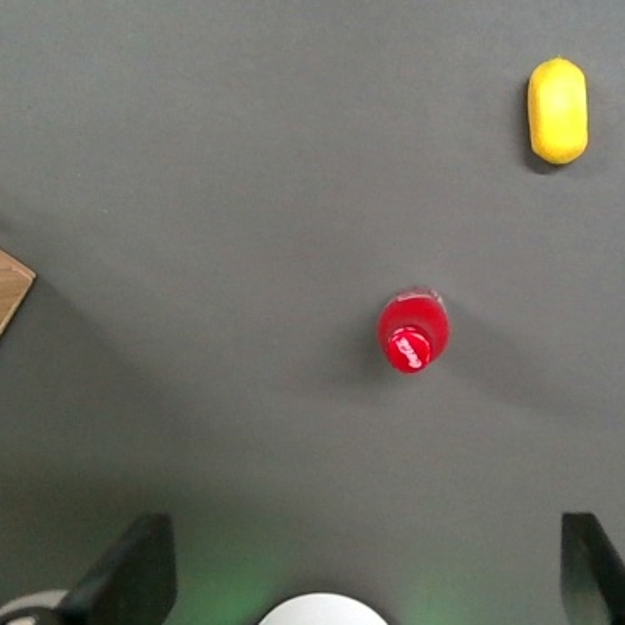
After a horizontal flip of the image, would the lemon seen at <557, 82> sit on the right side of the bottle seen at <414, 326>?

no

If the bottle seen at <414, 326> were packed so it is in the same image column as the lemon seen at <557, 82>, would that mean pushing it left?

no

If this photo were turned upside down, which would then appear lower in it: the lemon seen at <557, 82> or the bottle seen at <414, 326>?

the lemon

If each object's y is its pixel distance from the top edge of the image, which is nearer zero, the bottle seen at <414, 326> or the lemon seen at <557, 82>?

the lemon

